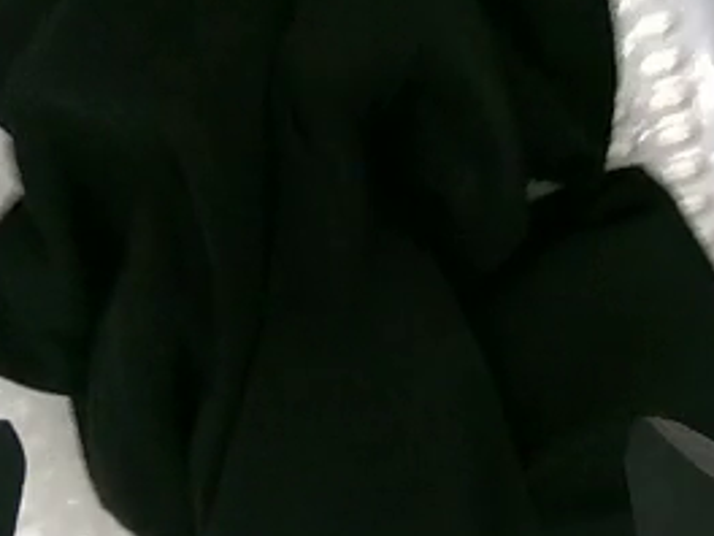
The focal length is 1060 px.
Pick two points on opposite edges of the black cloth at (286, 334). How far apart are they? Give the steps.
True size: about 17.3 cm
Edge pixels: (108, 507), (611, 20)
Apparent size = sqrt((611 - 108)^2 + (507 - 20)^2) = 700 px
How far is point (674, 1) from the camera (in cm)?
28.1
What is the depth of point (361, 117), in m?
0.225
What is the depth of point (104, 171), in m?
0.236
